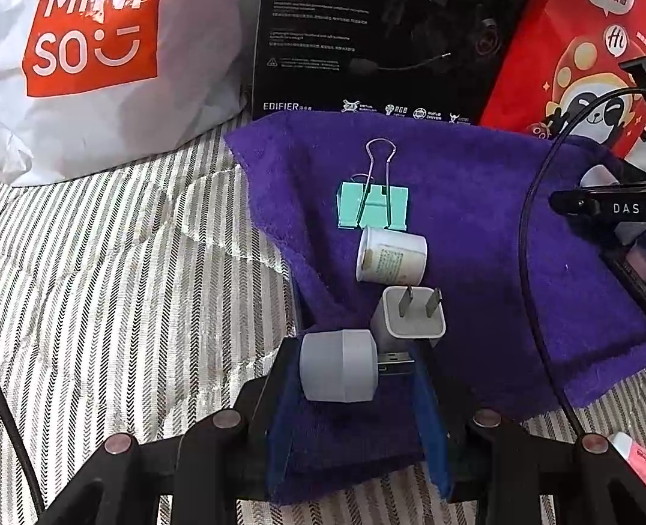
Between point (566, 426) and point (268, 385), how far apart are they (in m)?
0.168

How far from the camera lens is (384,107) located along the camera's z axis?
290 mm

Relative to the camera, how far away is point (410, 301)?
0.504 feet

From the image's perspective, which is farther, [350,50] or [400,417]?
[350,50]

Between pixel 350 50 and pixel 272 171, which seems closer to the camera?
pixel 272 171

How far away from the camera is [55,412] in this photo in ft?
0.434

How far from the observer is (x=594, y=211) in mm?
193

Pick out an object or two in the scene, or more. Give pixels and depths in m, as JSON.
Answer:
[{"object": "small white roll", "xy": [391, 254], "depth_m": 0.176}, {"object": "white plug adapter", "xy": [412, 315], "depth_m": 0.153}, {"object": "teal binder clip", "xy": [373, 204], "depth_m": 0.214}, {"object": "purple towel", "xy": [481, 222], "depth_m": 0.239}, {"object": "white Miniso bag", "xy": [90, 17], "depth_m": 0.129}, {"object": "red panda bag", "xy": [594, 24], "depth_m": 0.205}]

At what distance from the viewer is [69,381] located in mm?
145

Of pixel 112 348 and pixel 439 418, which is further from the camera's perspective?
pixel 112 348

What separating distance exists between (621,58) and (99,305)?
0.462m

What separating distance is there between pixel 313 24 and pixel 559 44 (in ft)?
0.685

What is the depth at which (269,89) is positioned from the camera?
10.39 inches

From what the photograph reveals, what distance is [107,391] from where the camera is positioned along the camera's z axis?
0.478 ft

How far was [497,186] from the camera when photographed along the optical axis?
0.267 m

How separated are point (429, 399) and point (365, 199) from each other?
0.479 feet

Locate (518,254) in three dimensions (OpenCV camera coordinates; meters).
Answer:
(0.131, -0.005, 0.224)

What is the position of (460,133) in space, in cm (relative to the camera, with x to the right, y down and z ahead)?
(10.5, -9.9, 25.8)
